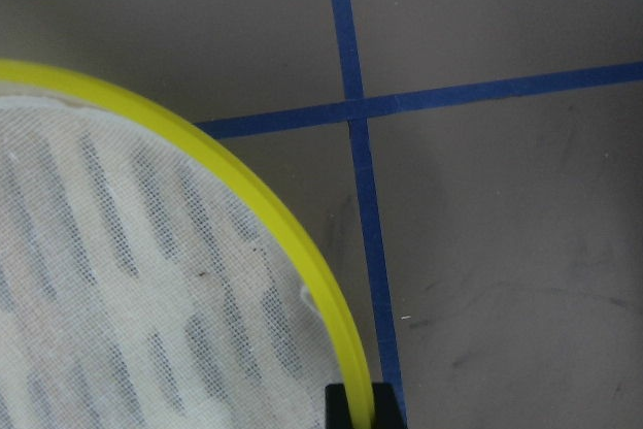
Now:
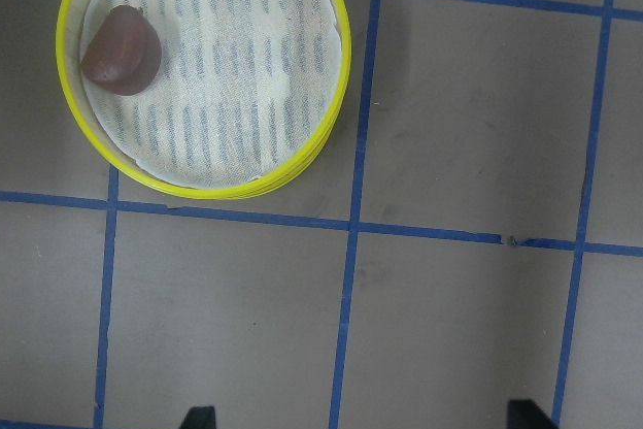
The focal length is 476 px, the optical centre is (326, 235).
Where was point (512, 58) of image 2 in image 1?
[629, 173]
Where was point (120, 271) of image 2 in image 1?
out of view
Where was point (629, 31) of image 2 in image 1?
out of view
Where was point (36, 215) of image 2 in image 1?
out of view
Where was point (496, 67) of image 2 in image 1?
[604, 197]
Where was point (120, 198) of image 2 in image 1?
out of view
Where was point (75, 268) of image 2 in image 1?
out of view
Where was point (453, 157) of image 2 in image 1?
[566, 374]
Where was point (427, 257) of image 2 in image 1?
out of view
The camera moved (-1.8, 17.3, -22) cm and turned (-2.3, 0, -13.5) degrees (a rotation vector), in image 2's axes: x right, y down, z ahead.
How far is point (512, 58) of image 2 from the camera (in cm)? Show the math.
Same point in image 1: (629, 173)
Lens distortion: small
With the camera's turn undone = (629, 173) rotated by (2.3, 0, 13.5) degrees = (638, 227)
Shift in y = 227 - 58 = 169 px
Pixels from centre = 227 - 235 = -8 px
Depth = (focal length · move down - pixels from centre · move ahead) / shift = (476 · 17.3 - (-8) · (-22)) / 169 = (8234.8 - 176) / 169 = 8058.8 / 169 = 47.7 cm
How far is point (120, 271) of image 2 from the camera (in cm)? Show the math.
Same point in image 1: out of view, so can't triangulate
Depth by eye ≈ 48.0 cm
